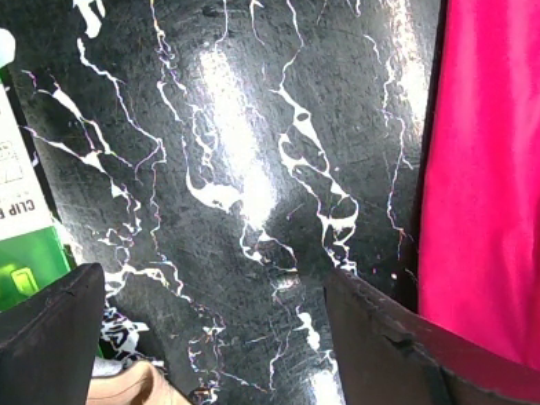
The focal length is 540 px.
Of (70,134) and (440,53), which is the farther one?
(440,53)

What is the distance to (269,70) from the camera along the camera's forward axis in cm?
28.9

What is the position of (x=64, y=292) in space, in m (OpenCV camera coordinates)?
(-0.046, 0.020, 0.115)

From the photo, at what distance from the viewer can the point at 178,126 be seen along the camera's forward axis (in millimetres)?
280

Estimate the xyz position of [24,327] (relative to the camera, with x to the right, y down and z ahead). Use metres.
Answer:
(-0.044, 0.023, 0.093)

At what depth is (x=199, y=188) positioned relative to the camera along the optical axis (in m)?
0.292

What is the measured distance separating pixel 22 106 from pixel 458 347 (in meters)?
0.231

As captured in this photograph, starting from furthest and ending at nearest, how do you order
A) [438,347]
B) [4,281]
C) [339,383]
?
[339,383]
[4,281]
[438,347]

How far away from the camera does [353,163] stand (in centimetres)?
31.9

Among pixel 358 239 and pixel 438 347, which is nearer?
pixel 438 347

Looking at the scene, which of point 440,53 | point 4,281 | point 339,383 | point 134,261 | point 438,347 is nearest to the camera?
point 438,347

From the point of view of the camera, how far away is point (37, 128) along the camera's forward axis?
257mm

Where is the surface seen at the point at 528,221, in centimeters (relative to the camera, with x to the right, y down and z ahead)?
(16.5, 1.2, 35.9)

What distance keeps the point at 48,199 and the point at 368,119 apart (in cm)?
18.2

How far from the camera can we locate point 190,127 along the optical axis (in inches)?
11.12

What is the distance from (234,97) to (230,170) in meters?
0.039

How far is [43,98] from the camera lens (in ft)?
0.836

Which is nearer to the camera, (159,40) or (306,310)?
(159,40)

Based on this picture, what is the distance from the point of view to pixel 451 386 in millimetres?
75

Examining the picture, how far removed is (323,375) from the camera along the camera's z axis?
349mm

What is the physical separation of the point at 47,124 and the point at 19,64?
0.031m

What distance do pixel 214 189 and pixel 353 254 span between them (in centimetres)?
9.8

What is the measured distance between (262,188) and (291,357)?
11.2 centimetres
